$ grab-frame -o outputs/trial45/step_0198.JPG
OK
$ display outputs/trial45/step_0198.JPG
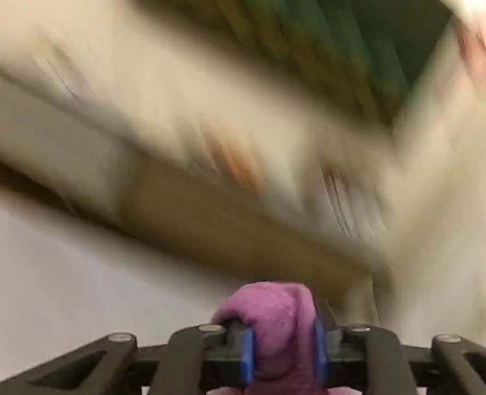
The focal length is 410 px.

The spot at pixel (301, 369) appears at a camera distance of 12.5cm.
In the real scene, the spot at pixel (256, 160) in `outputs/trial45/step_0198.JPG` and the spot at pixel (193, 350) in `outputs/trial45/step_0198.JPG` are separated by 142.4cm, point to point.
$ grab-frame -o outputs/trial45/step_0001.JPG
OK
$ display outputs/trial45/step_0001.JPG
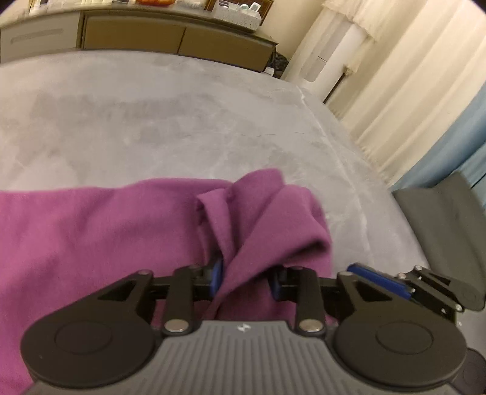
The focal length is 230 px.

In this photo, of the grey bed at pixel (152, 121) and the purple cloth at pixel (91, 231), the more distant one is the grey bed.
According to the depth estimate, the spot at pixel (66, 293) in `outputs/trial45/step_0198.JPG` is 35.0cm from the camera.
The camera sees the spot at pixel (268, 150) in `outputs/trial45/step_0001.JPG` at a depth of 26.0cm.
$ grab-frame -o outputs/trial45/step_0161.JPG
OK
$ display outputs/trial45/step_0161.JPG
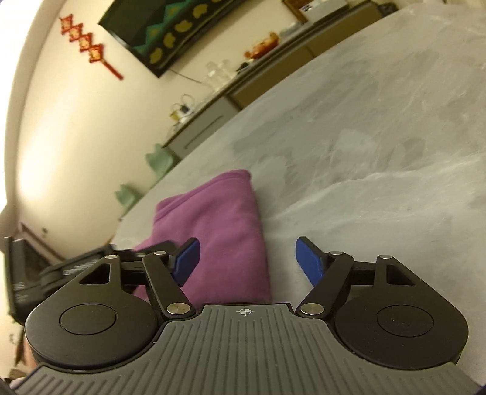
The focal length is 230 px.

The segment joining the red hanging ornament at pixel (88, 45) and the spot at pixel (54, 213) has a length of 245.9cm.
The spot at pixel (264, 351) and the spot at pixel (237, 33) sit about 165.8cm from each other.
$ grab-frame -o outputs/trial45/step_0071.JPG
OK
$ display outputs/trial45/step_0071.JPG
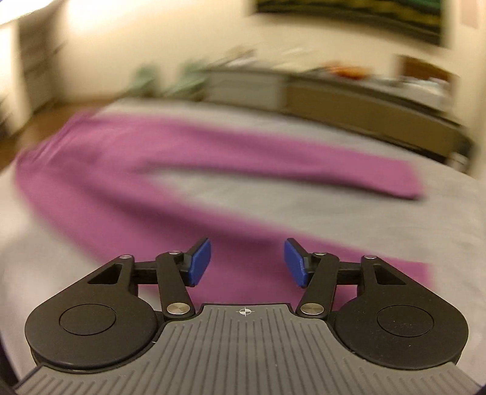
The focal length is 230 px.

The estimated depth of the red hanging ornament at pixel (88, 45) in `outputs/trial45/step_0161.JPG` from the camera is 119.9cm.
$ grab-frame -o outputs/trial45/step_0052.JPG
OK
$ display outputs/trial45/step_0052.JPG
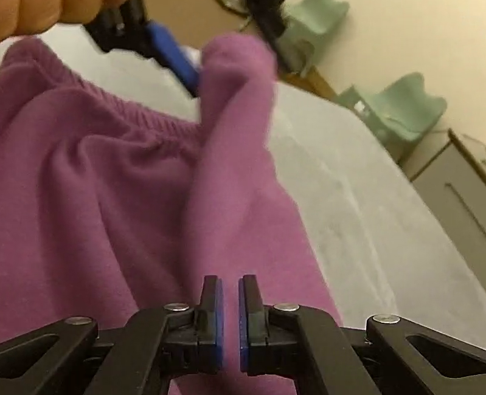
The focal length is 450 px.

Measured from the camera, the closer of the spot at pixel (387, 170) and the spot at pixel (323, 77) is the spot at pixel (387, 170).
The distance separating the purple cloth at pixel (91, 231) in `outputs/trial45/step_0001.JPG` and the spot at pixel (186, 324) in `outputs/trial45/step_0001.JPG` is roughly 10.3cm.
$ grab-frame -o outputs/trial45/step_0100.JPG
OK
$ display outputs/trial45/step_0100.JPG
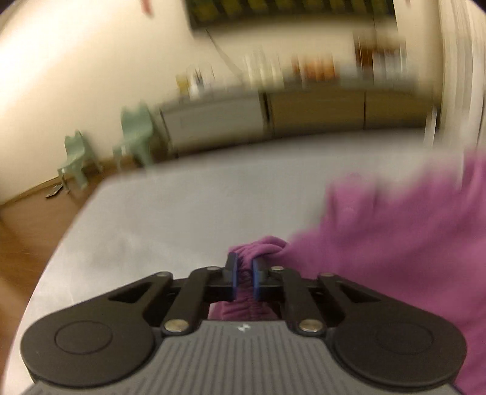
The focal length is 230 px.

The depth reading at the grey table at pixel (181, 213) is 35.5cm.
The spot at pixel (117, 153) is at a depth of 139.1cm.
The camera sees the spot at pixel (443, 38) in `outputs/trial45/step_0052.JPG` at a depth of 164.1cm.
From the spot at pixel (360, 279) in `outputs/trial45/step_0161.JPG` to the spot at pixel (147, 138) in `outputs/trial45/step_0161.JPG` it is 198.6cm.
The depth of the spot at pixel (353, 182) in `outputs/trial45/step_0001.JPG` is 30.1cm.
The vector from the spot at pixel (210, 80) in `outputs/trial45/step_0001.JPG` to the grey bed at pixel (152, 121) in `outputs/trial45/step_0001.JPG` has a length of 15.7cm.
